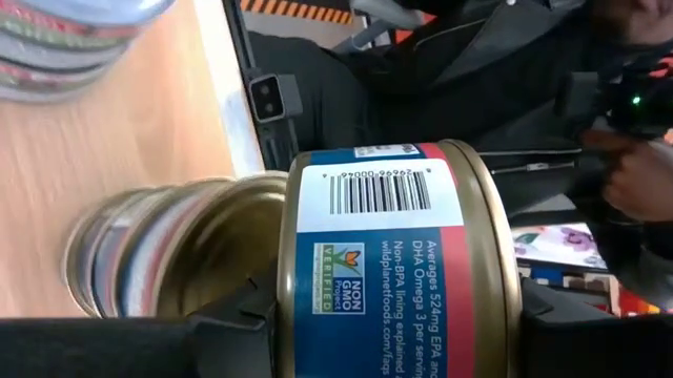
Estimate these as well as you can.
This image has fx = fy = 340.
What distance is there between pixel 207,286 and pixel 529,294 (inches)? Tell me briefly. Approximately 4.2 inches.
Guess how far the gold-lidded can at pixel 394,261 is from the lens. I need it in inches. Tell me briefly. Roughly 2.6 inches from the viewpoint.
If you measured from the camera, would pixel 14,152 or pixel 386,248 be closer? Tell me briefly. Pixel 386,248 is nearer.
Given pixel 187,293 and pixel 529,294, return the one closer to the camera. Tell me briefly. Pixel 529,294 is closer to the camera.
Does the gap between the lens and pixel 103,246 exceed 3 inches? yes
